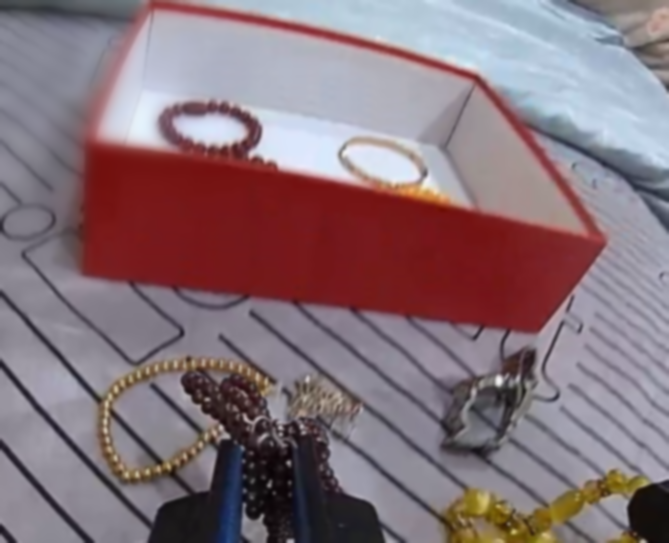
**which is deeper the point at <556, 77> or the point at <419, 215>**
point at <556, 77>

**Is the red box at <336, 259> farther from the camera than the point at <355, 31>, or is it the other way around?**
point at <355, 31>

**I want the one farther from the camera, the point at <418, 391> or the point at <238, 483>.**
point at <418, 391>

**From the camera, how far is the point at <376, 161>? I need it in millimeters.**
351

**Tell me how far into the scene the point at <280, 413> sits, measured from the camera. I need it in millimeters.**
197

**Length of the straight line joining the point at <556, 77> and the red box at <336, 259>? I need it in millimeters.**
540

